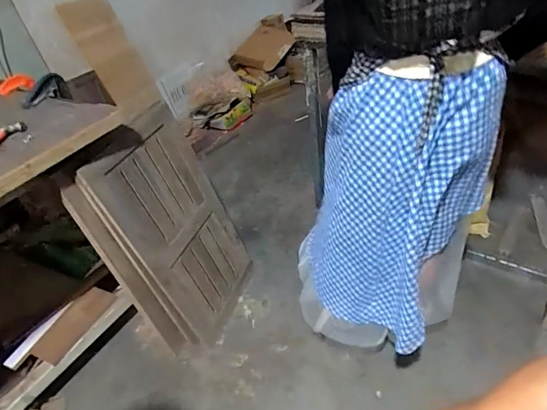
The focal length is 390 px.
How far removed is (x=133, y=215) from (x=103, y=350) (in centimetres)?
61.4

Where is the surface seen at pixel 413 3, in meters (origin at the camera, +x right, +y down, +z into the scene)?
(0.216, -0.313, 0.601)

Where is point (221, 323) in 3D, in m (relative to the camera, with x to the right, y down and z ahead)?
(-0.189, 0.431, 1.408)

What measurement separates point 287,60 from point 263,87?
0.251m

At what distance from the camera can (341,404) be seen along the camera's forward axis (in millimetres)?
1187

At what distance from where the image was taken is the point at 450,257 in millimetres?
1096

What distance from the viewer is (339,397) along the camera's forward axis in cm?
119.9

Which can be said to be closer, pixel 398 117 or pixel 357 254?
pixel 398 117

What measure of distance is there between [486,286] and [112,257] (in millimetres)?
1267

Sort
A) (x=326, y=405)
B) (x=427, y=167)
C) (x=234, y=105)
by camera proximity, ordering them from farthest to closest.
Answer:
(x=234, y=105) > (x=326, y=405) > (x=427, y=167)

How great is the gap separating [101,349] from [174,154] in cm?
74.8

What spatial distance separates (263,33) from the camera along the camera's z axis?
7.095ft

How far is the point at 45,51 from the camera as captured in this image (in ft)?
5.256

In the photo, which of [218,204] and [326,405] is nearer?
[326,405]

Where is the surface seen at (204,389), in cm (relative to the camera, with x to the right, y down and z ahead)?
(-22.4, 59.9, 125.9)

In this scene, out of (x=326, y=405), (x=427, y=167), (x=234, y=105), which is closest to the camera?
(x=427, y=167)

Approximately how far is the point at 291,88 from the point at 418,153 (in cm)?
187.7

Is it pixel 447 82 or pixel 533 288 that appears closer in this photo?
pixel 447 82

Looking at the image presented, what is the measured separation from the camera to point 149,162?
3.813ft

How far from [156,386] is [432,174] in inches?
42.61

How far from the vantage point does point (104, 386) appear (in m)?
1.296

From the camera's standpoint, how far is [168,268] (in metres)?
1.233

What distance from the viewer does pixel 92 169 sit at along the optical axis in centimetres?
94.8
